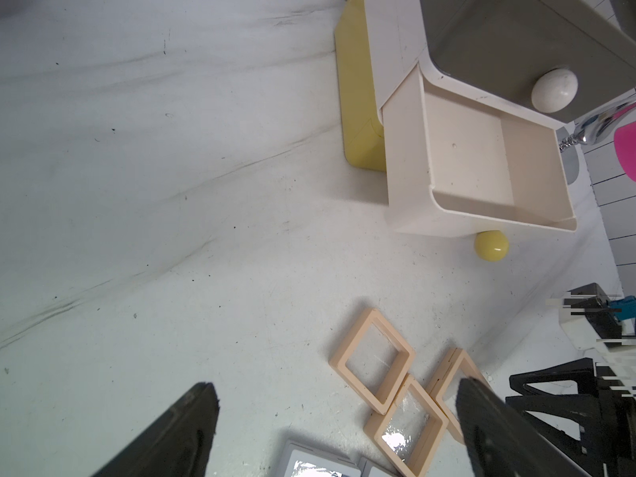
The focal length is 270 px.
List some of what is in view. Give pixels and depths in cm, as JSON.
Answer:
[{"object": "yellow tier", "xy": [360, 103], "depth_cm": 29.1}]

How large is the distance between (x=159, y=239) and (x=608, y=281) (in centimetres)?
81.2

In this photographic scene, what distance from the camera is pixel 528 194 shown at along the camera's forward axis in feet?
0.937

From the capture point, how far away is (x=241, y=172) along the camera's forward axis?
272 mm

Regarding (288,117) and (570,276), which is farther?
(570,276)

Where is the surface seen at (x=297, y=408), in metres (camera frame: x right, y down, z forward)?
(-0.018, 0.145, 0.244)

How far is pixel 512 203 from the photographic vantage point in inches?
11.65

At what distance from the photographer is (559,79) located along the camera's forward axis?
0.198 metres

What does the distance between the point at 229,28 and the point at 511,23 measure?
0.277m

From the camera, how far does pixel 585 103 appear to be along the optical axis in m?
0.227

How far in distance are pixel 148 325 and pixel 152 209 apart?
0.293ft

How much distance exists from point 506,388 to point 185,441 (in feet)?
1.403

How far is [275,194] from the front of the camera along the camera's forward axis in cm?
28.1

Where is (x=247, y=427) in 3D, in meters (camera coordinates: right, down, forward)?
(-0.058, 0.148, 0.225)

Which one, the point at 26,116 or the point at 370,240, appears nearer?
the point at 26,116

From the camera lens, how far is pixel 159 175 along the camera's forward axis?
0.242 metres

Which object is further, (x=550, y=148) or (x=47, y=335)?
(x=550, y=148)

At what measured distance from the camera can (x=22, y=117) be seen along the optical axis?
213 mm
